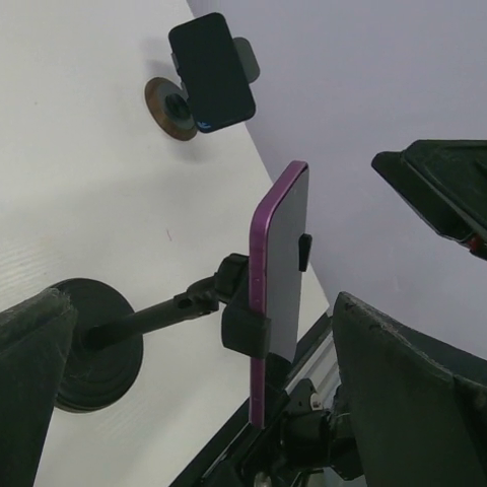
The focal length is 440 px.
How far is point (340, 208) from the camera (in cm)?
74.9
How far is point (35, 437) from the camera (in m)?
0.120
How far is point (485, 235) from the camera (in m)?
0.233
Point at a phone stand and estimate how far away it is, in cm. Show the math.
Position in the image: (167, 98)
Edge pixels: (144, 96), (255, 57)
Span in pixels = √((255 - 144)² + (96 - 57)²) = 118 px
Physical span ≈ 14.8 cm
Distance = focal length · physical span / span in pixels = 440 · 14.8 / 118 = 55.2 cm
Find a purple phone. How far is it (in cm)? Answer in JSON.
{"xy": [278, 225], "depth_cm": 19.4}
